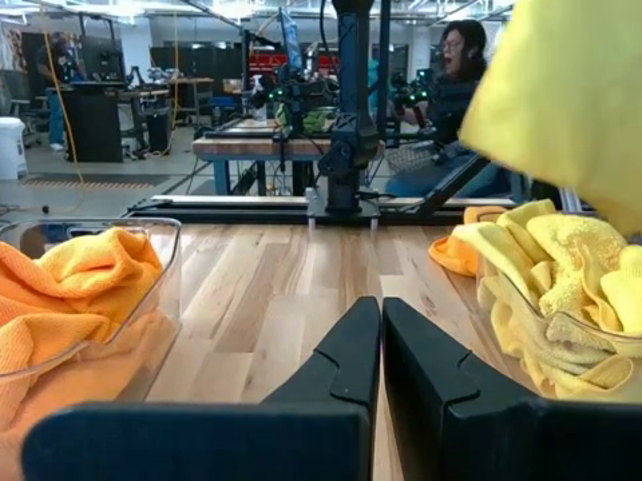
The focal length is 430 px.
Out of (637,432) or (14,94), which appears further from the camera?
(14,94)

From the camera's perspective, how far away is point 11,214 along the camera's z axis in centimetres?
324.7

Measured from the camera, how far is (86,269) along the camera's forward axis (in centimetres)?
35.7

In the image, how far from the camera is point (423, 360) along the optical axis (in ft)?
0.23

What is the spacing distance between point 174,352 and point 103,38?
4.70 meters

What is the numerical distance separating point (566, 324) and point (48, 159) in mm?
5217

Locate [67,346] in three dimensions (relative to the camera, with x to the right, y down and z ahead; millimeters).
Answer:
(-171, 72, 300)

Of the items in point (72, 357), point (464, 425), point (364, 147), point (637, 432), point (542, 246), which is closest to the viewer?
point (637, 432)

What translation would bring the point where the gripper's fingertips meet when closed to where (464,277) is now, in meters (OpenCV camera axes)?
(0.174, 0.028, 0.453)

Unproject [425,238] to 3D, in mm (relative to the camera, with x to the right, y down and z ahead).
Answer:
(172, -3, 700)

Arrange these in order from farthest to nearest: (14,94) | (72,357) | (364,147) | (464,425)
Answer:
1. (14,94)
2. (364,147)
3. (72,357)
4. (464,425)

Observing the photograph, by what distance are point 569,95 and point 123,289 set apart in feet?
1.28

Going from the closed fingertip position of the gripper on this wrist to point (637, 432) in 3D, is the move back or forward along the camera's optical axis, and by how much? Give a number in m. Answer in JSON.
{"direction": "back", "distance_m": 0.075}

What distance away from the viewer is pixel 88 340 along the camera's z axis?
0.32 metres

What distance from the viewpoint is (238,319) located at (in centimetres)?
46.9

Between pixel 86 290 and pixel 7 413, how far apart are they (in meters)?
0.11

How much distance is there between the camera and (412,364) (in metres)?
0.07

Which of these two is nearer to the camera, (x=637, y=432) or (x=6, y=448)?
(x=637, y=432)

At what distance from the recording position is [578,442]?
0.111 ft

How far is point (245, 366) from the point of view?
0.39 metres

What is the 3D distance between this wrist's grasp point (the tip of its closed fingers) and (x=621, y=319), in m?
0.26

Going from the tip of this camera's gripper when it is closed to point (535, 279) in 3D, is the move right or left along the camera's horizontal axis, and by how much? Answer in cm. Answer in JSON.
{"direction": "right", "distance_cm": 15.5}

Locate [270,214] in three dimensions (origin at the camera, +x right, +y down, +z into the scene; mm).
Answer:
(-88, -46, 778)

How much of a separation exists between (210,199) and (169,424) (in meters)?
0.86

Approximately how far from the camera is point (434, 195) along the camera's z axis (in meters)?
0.75

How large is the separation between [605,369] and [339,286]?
313 mm

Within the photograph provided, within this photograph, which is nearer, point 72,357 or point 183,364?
point 72,357
